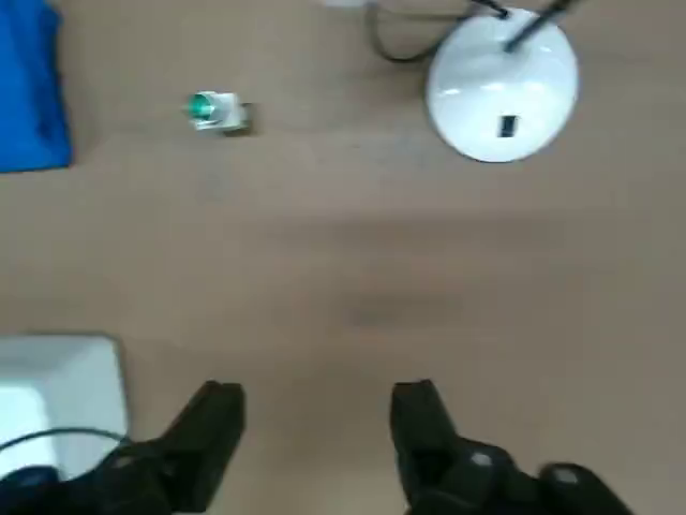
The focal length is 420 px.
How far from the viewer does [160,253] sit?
47.0 cm

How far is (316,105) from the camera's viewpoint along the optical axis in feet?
1.38

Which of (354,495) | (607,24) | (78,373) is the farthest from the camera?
(354,495)

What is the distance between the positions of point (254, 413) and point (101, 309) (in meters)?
0.22

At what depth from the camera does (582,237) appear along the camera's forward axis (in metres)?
0.43

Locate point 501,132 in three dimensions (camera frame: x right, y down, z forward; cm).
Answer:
(15.1, -12.6, 40.2)

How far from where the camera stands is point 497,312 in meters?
0.46

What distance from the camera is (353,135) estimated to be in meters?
0.42

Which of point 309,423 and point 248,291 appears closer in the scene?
point 248,291

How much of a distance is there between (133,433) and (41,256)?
248 mm

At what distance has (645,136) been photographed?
0.41 m

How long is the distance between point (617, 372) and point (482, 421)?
0.16m

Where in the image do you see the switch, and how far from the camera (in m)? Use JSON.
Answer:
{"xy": [508, 128], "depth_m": 0.400}

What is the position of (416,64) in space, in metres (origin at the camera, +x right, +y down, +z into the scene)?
(0.069, -0.193, 0.405)

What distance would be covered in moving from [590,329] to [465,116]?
27.3 centimetres

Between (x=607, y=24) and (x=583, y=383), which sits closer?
(x=607, y=24)

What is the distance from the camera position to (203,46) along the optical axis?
413 mm

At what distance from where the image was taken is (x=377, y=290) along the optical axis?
46.3 centimetres
